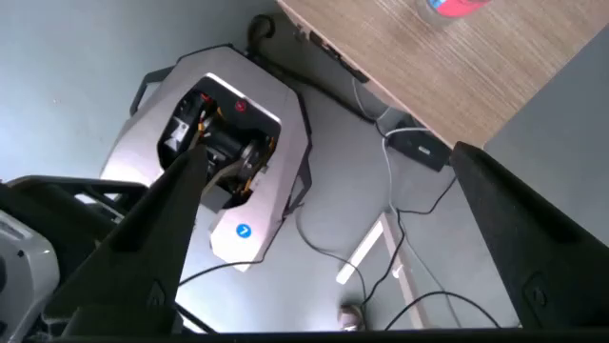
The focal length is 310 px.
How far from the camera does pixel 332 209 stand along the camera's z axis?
1.132 metres

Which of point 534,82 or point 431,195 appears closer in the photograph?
point 534,82

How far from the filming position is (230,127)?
37.26 inches

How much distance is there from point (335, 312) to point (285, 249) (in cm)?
34.5

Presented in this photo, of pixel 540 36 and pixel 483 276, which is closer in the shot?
pixel 540 36

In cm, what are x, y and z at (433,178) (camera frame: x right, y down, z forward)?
(43.6, 3.4, 104.7)

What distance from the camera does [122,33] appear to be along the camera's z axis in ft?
3.543

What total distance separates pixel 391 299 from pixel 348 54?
114.8cm

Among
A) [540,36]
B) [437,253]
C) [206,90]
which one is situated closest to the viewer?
[540,36]

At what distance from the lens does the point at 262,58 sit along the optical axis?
99.1 cm

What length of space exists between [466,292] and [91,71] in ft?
5.296

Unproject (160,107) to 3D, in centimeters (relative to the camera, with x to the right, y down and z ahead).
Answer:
(-41.3, -17.6, 89.3)

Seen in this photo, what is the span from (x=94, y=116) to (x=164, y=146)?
42.2 cm

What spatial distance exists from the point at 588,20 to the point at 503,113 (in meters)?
0.114

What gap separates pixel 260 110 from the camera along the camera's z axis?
877 mm

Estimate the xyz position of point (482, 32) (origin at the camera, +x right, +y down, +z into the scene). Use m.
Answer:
(0.184, -0.139, 0.318)

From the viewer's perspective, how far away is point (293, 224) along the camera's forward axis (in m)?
1.191

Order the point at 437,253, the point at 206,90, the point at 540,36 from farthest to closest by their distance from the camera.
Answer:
the point at 437,253, the point at 206,90, the point at 540,36

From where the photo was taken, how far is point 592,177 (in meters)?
0.984

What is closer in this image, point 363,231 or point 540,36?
point 540,36

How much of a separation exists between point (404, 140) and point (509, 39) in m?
0.663

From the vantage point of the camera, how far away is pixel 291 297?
1274mm

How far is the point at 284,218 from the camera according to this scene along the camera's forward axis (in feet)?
3.289
